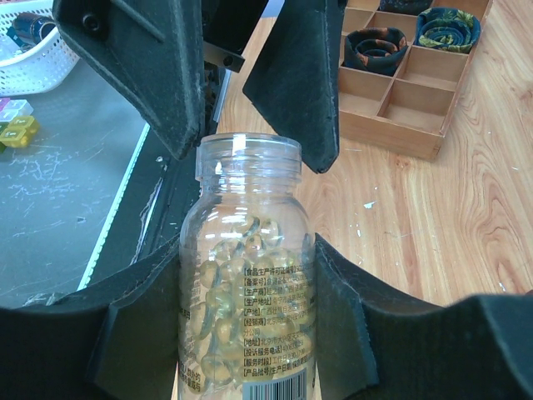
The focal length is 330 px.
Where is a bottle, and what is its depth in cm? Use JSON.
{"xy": [248, 291], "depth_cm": 9.7}
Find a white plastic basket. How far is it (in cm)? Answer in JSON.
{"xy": [36, 71], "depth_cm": 59.6}
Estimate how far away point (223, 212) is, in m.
0.104
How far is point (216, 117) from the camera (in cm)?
53.5
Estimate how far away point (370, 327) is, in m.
0.061
